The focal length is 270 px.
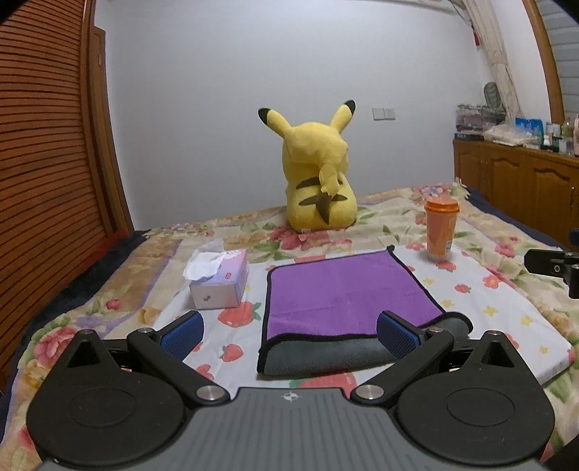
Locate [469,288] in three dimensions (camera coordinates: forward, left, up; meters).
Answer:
(0.433, -0.338, -0.072)

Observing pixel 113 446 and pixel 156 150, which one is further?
pixel 156 150

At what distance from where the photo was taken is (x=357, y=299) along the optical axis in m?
0.463

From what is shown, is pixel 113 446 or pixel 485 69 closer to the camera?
pixel 113 446

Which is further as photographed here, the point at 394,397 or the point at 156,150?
the point at 156,150

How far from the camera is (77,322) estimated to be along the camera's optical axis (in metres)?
0.420

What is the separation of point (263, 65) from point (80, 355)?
6.256 feet

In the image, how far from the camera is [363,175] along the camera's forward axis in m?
1.825

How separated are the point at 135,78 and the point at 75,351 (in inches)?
84.61

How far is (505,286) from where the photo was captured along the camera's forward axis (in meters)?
0.406

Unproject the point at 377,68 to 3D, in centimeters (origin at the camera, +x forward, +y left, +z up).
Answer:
(151.4, -60.0, 128.7)

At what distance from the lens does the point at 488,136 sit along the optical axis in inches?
51.53

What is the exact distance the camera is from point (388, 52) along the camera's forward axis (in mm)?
1460

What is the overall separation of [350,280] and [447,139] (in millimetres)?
1866

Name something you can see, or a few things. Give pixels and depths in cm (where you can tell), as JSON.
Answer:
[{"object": "wooden slatted wardrobe", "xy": [47, 163]}, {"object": "wooden cabinet", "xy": [518, 178], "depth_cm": 111.8}, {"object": "purple towel", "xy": [344, 290], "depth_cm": 49.5}, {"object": "orange cup", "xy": [440, 228], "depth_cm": 51.9}, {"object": "tissue box", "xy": [219, 279], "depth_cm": 48.0}, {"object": "yellow Pikachu plush", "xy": [317, 185], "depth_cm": 82.2}]

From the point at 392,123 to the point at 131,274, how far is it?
6.020 feet

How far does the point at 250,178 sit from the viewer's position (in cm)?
178.7

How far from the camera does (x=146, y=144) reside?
1.630 metres
